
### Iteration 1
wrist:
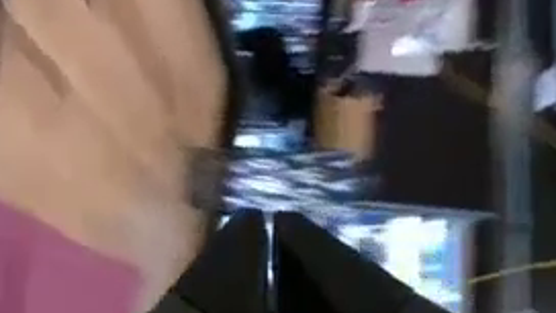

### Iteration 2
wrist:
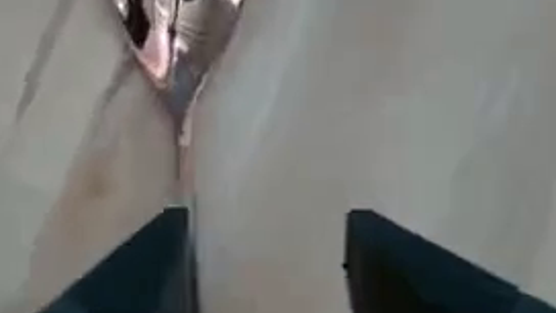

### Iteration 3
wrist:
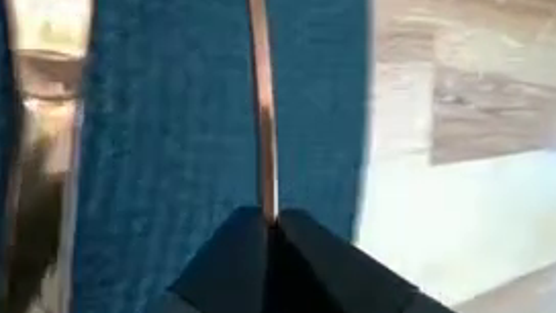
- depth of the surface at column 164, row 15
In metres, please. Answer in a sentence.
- The surface at column 164, row 15 has a depth from the camera of 0.12m.
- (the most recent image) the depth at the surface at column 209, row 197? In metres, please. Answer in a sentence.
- The depth at the surface at column 209, row 197 is 0.14m.
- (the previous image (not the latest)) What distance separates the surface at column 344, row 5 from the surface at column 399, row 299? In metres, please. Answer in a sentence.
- The distance separating the surface at column 344, row 5 and the surface at column 399, row 299 is roughly 0.13m.
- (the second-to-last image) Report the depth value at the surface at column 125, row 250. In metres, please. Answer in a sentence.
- The camera sees the surface at column 125, row 250 at a depth of 0.09m.
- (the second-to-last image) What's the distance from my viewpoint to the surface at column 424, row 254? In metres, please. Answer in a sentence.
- The depth at the surface at column 424, row 254 is 0.09m.
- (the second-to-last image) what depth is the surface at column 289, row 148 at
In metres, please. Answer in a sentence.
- The estimated depth of the surface at column 289, row 148 from the camera is 0.19m.
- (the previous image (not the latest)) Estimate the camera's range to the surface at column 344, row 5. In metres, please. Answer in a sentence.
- Relative to the camera, the surface at column 344, row 5 sits at a depth of 0.20m.
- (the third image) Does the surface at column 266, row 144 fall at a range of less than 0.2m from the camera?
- Yes
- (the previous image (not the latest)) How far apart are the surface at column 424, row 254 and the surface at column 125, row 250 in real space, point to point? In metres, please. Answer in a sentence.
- A string stretched from the surface at column 424, row 254 to the surface at column 125, row 250 would measure 0.04m.
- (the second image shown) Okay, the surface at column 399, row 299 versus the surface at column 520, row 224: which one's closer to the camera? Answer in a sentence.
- When the surface at column 399, row 299 and the surface at column 520, row 224 are compared by distance to the camera, the closer is the surface at column 399, row 299.
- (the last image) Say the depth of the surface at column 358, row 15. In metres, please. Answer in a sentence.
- As far as I can tell, the surface at column 358, row 15 is 0.17m from the camera.
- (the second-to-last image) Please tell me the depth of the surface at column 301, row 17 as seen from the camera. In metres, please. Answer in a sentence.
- The surface at column 301, row 17 is at a depth of 0.19m.
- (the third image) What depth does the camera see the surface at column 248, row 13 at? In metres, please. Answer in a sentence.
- In camera coordinates, the surface at column 248, row 13 has a depth of 0.14m.
